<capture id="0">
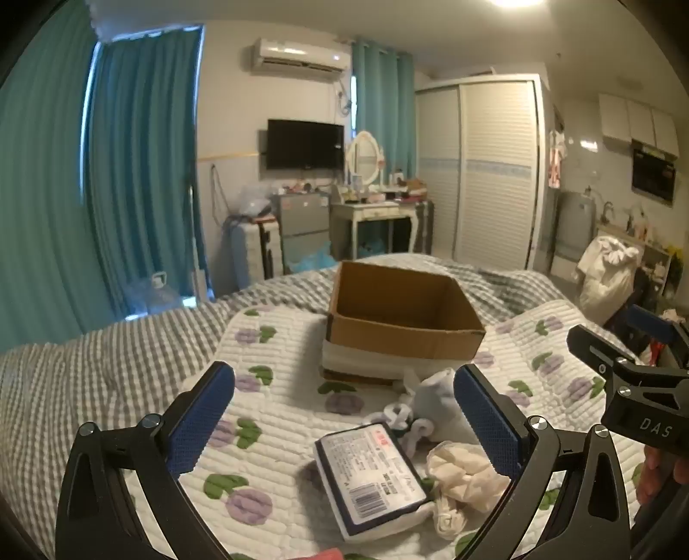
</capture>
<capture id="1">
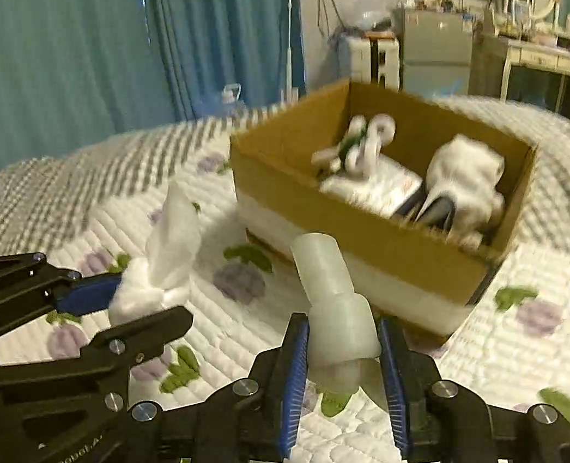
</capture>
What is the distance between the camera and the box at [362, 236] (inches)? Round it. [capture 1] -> 8 in
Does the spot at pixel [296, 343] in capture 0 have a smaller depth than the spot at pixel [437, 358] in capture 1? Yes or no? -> No
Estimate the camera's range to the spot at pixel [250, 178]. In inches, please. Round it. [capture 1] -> 10 in
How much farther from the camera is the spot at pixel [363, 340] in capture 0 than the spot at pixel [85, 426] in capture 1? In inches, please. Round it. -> 10 in
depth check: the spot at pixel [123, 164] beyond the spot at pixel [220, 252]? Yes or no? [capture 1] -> Yes
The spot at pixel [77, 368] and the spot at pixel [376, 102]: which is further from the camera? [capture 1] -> The spot at pixel [376, 102]
